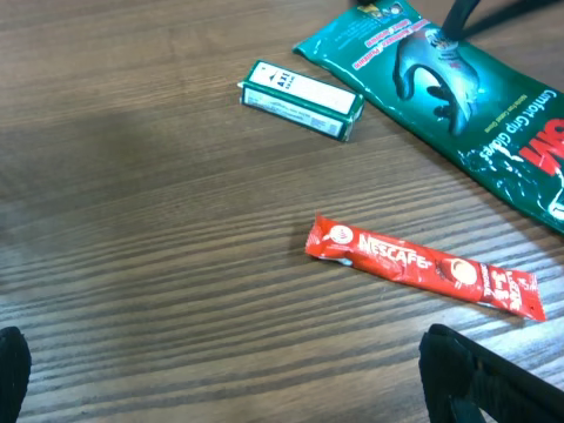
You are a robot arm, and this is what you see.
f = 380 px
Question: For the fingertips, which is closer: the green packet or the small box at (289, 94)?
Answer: the small box

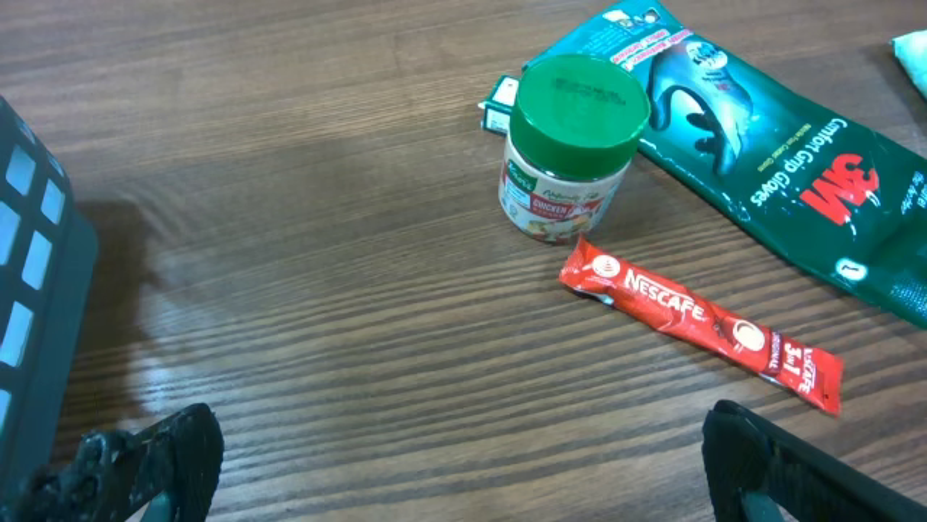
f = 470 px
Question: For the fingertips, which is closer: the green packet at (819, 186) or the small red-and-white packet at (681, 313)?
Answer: the small red-and-white packet

